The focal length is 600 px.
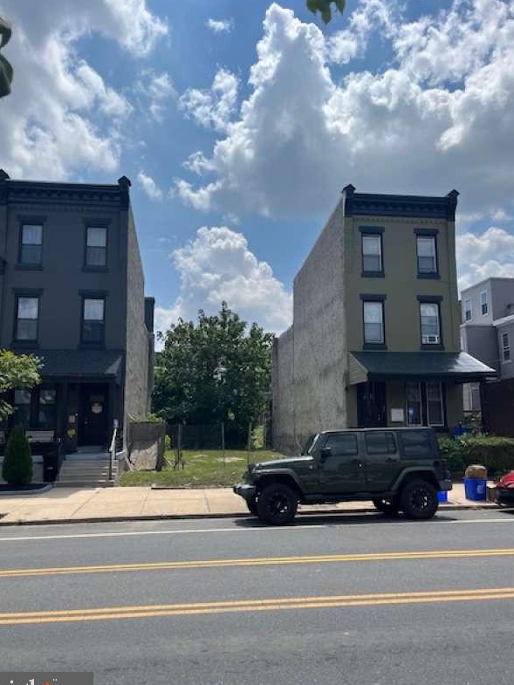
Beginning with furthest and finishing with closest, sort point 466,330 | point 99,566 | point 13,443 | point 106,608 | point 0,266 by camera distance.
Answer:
point 466,330
point 0,266
point 13,443
point 99,566
point 106,608

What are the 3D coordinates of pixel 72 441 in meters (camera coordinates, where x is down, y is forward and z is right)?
(3.72, 22.51, -6.94)

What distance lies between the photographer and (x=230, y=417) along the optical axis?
41.8 meters

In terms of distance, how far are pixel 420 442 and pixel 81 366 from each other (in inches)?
530

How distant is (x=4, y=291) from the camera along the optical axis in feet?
75.1

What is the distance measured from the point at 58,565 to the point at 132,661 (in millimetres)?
4153

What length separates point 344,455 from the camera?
40.5ft

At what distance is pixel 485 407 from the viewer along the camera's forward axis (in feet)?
77.3

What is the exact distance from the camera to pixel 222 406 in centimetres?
4120

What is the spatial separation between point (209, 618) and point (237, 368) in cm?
3681

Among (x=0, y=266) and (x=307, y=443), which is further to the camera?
(x=0, y=266)

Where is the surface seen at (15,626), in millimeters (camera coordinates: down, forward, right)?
(2675, 5638, -2280)

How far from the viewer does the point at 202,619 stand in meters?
5.79

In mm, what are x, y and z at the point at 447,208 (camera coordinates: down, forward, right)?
(-5465, 24500, 7785)

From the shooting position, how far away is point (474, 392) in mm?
36093

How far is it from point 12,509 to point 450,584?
36.7 feet

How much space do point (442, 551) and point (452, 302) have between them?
16.9 m

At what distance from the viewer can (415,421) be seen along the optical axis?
23648 millimetres

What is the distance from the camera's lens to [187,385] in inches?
1663

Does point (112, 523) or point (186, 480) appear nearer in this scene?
point (112, 523)

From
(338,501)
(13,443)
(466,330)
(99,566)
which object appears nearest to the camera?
(99,566)

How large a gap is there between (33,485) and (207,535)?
31.3 ft

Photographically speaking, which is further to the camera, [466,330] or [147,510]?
[466,330]
